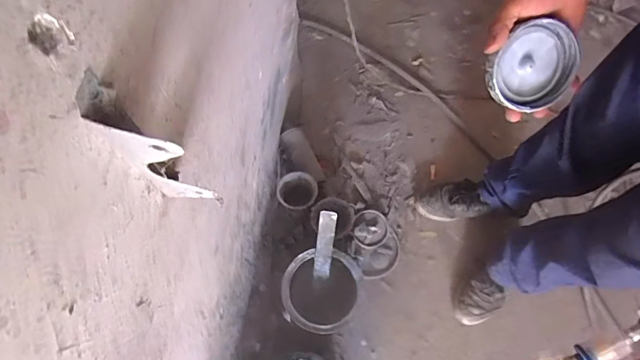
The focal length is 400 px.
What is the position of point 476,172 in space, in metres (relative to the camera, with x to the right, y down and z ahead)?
(0.431, -0.021, 1.095)

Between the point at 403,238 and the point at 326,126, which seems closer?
the point at 403,238

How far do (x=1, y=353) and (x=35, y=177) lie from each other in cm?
8.3

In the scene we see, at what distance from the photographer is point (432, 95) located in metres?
1.196

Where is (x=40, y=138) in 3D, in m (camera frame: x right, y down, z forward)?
(-0.134, -0.020, 0.190)

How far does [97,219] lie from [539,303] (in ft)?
3.569

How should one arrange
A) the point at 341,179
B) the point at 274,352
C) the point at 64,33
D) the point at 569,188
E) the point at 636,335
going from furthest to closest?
the point at 341,179 > the point at 274,352 > the point at 569,188 > the point at 636,335 > the point at 64,33

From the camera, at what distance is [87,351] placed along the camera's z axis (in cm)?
26.4

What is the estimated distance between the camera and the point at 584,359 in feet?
1.704

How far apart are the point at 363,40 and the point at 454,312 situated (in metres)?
0.845

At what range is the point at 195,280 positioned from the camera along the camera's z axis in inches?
19.23

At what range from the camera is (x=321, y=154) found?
1112mm

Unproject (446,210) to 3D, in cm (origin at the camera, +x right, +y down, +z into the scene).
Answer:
(32.2, 7.8, 101.5)

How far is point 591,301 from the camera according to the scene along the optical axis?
1.004m

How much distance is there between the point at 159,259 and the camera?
36.5 cm

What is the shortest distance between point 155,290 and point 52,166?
0.647 ft

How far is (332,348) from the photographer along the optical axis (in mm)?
948

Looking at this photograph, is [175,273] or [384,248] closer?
[175,273]

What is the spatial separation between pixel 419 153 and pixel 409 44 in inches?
15.37

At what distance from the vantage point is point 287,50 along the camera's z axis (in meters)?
0.931

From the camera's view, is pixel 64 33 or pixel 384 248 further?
pixel 384 248

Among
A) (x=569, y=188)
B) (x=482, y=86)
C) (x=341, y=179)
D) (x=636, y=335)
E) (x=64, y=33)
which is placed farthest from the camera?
(x=482, y=86)

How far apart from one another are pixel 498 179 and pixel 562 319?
0.412 m
